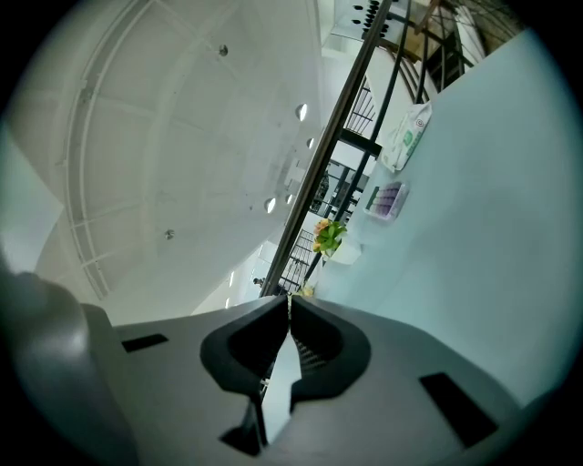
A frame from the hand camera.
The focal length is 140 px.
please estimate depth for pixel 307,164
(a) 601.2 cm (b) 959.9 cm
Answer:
a
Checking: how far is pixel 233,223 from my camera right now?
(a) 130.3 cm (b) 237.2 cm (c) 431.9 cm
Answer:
c
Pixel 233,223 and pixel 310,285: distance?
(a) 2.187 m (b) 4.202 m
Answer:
b
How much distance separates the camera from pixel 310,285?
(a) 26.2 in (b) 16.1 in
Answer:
a
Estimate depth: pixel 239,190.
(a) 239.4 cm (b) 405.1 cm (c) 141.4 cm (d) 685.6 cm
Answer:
b
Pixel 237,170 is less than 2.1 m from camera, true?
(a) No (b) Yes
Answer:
a
